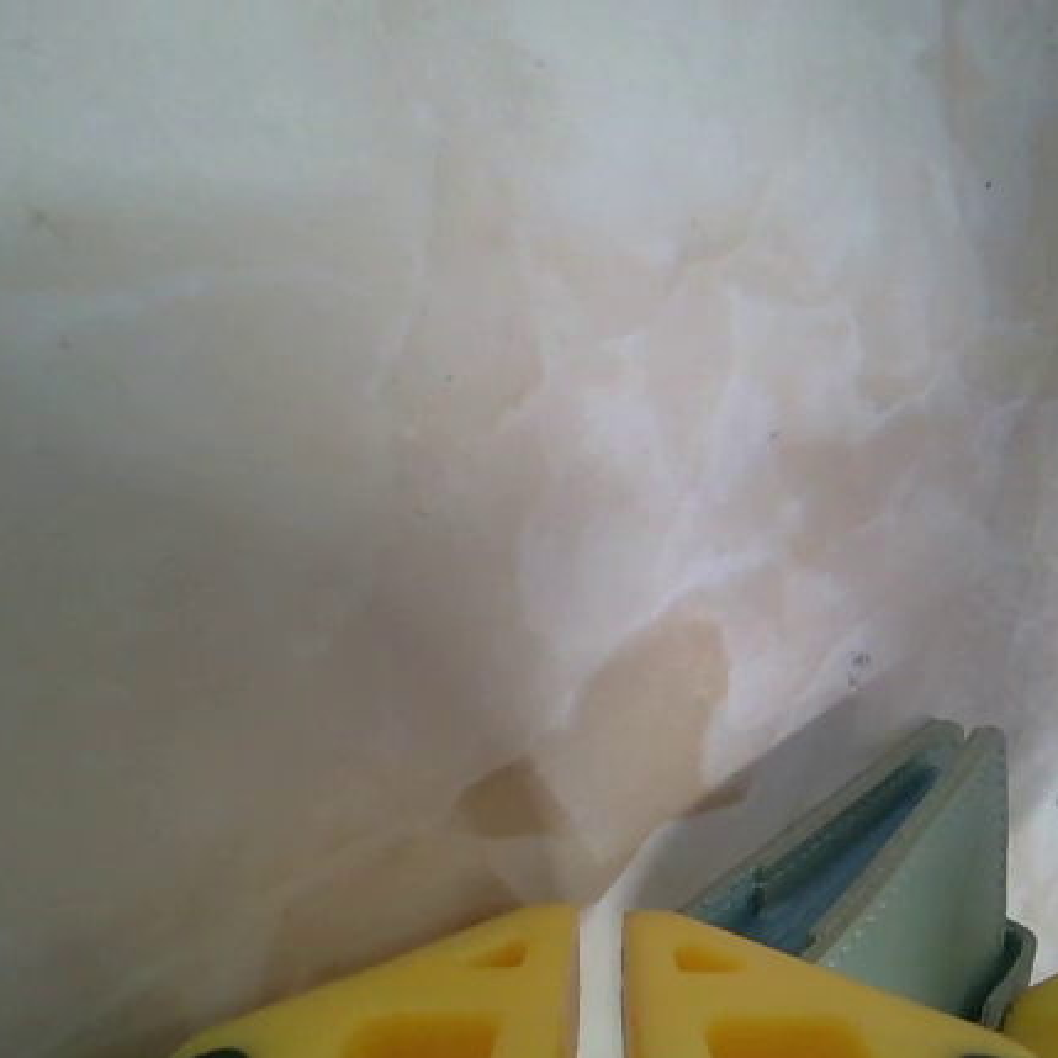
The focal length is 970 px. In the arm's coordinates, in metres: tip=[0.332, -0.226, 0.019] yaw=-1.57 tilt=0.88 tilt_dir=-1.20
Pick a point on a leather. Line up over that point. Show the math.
Leather: pixel (881, 886)
Spot straight below the gripper: (553, 931)
Error right in the picture ≈ 0.037 m
Error up in the picture ≈ -0.003 m
Picture right, in the arm's axes = (cos(yaw), sin(yaw)) = (cos(-1.57), sin(-1.57)) = (0.001, -1.000)
Picture up, in the arm's axes = (-sin(yaw), cos(yaw)) = (1.000, 0.001)
Move = error right × picture right + error up × picture up = 0.037 × (0.001, -1.000) + (-0.003) × (1.000, 0.001) = (-0.003, -0.037) m
Target = tip + move = (0.332, -0.226) + (-0.003, -0.037) = (0.329, -0.263) m
Length of the move = √((-0.003)² + (-0.037)²) = 0.037 m
Lined up already (within 0.02 m)? 0.037 ≥ 0.02, so no
